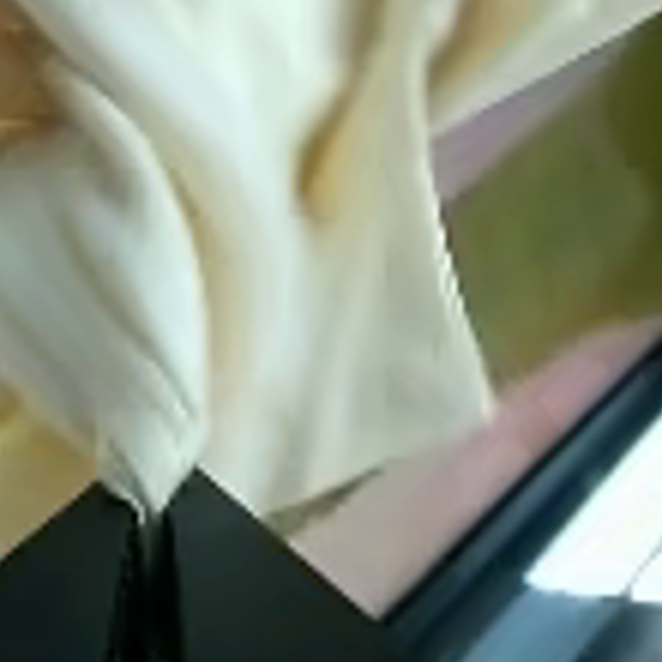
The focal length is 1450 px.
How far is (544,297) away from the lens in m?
0.73

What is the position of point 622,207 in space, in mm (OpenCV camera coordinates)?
(151, -65, 778)

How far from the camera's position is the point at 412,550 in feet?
2.15

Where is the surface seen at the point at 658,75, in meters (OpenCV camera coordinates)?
(0.175, -0.138, 0.803)

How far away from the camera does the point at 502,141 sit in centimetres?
70.8

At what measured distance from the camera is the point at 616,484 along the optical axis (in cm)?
73.3

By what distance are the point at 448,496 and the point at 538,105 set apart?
0.20 metres

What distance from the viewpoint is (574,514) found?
71.1 centimetres

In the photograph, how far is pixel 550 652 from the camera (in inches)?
26.67

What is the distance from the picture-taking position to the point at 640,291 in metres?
0.79

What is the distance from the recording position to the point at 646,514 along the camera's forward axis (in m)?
0.74

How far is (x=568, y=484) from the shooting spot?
2.357ft

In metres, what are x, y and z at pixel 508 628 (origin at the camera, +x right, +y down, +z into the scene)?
(0.078, 0.132, 0.661)
